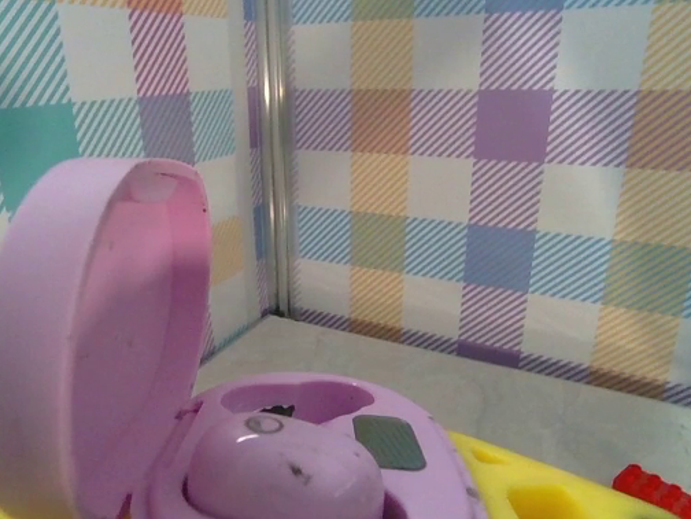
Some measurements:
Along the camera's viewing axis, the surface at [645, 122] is 63.9 cm out.
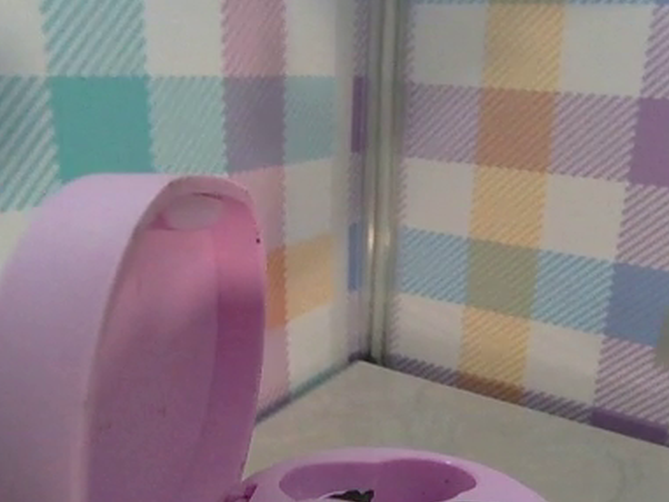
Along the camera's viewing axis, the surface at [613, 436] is 68.9 cm out.
